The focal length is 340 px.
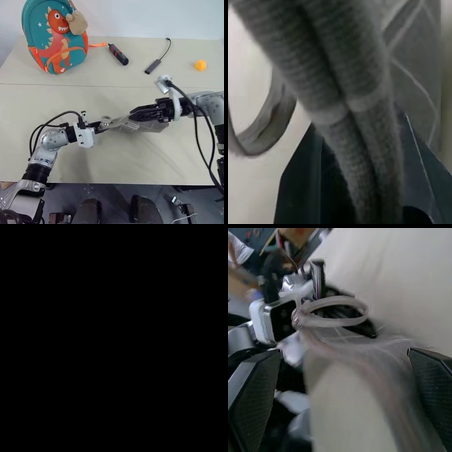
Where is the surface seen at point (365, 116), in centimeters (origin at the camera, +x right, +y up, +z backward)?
(0.4, -0.1, -5.7)

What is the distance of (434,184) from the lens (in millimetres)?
64

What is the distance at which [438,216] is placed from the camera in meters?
0.059

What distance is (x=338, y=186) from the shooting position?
0.064m

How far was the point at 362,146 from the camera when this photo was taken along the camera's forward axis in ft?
0.190

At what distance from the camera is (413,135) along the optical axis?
0.073 metres

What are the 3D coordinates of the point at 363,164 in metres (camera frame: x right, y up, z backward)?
(0.004, -0.009, -0.059)

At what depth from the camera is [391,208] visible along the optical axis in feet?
0.202

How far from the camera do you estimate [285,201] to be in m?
0.062

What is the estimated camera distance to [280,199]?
2.45 inches

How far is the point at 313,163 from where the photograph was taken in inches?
2.64

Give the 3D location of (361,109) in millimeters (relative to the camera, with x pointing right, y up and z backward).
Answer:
(4, 0, -56)
